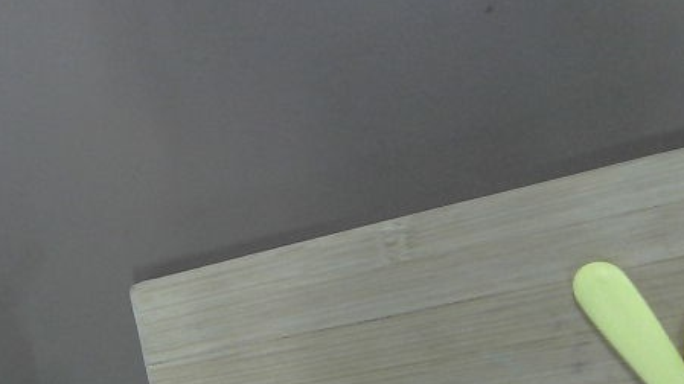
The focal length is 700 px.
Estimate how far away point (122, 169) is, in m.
0.395
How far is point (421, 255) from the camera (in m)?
0.326
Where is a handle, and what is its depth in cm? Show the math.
Location: (608, 294)
Opposite edges: (645, 382), (680, 356)
Size in pixels = √((680 - 645)² + (382 - 356)²) = 44 px
Actual size ≈ 1.8 cm
Distance from the camera = focal length · actual size / size in pixels = 700 · 1.8 / 44 = 28.6 cm
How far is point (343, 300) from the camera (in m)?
0.336
